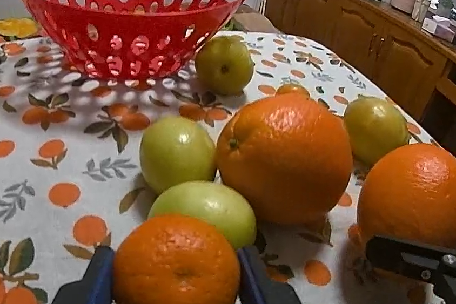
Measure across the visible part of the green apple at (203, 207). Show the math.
Physical span ≈ 4.9 cm
Edges: (162, 193), (255, 226)
Span in the image = sqrt((255 - 162)^2 + (226 - 193)^2) = 99 px
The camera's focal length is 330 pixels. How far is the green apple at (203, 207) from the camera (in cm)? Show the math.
Distance from the camera = focal length * physical span / span in the image = 330 * 4.9 / 99 = 16.3 cm
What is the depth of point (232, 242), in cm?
15.3
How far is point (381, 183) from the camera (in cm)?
15.9
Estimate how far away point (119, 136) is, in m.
0.26
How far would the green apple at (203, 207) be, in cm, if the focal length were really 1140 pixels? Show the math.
Distance from the camera = focal length * physical span / span in the image = 1140 * 4.9 / 99 = 56.4 cm
